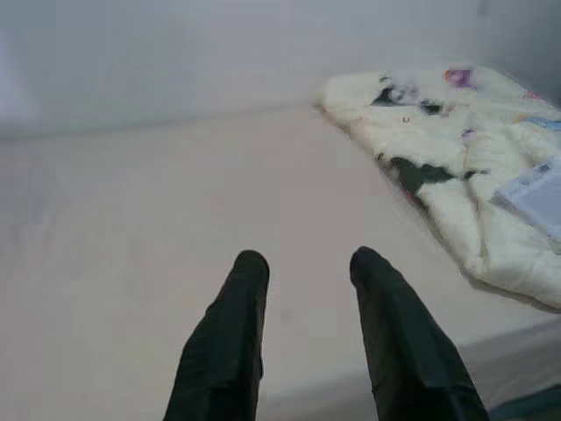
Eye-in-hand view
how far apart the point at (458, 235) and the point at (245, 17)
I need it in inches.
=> 29.2 in
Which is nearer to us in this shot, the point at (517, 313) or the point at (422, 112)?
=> the point at (517, 313)
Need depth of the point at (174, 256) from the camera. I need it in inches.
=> 24.3 in
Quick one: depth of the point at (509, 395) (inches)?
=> 21.7 in
